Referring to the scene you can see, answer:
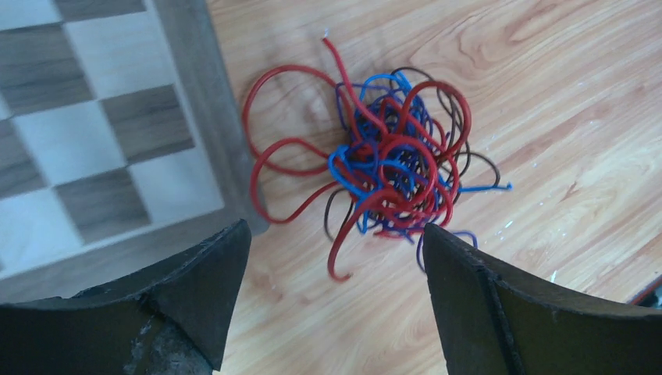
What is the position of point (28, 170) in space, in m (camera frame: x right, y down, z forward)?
(-0.129, -0.008, 0.140)

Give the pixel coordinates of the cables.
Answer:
[390, 167]

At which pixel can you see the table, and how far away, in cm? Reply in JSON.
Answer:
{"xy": [561, 94], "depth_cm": 27.1}

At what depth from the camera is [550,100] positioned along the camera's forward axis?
0.882ft

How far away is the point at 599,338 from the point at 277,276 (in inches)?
7.65

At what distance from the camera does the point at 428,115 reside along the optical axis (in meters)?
0.227

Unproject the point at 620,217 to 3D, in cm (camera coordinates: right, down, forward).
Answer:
(29.8, 2.8, 35.1)

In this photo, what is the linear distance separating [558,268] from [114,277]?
376 millimetres

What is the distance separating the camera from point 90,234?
0.155 metres

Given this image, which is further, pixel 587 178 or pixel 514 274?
pixel 587 178

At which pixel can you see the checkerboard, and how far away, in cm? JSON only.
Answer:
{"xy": [94, 141], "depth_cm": 14.5}

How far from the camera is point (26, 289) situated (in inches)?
6.00

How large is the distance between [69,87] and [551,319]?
0.180 metres

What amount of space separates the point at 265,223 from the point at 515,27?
0.720 ft

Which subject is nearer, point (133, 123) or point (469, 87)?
point (133, 123)

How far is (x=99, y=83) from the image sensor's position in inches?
5.50

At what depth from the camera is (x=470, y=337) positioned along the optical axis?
9.8 centimetres

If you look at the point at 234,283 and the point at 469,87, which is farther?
the point at 469,87

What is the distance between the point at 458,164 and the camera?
25.4cm

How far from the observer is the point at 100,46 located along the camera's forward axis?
0.448 ft
